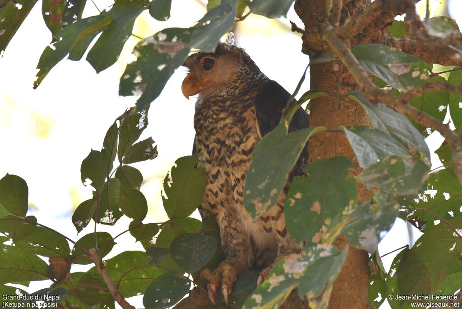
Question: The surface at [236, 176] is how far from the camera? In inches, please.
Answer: 53.6 in

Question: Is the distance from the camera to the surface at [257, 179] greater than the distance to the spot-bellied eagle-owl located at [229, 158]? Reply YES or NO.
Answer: NO

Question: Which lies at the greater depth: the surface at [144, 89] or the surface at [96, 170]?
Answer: the surface at [96, 170]

